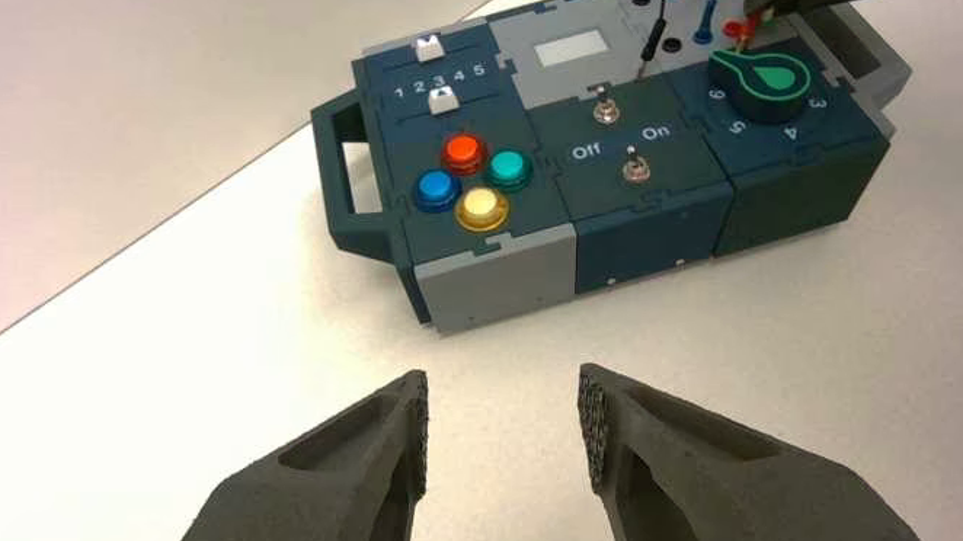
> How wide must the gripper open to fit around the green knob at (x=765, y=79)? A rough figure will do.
5cm
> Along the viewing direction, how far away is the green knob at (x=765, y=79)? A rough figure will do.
39cm
